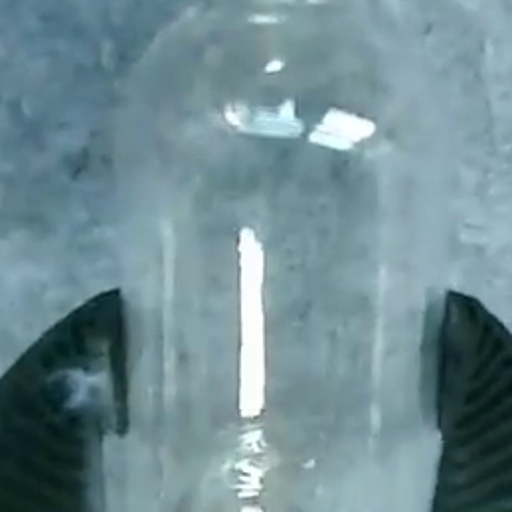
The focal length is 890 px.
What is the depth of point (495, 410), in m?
0.099
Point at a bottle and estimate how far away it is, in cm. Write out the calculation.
Position in the image: (285, 230)
Endpoints: (121, 246), (444, 252)
Size in the image = √((444 - 121)² + (252 - 246)²) = 323 px
True size ≈ 4.7 cm
Depth = focal length · true size / size in the image = 890 · 4.7 / 323 = 13.0 cm
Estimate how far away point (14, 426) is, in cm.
9.5
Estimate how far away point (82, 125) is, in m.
0.126
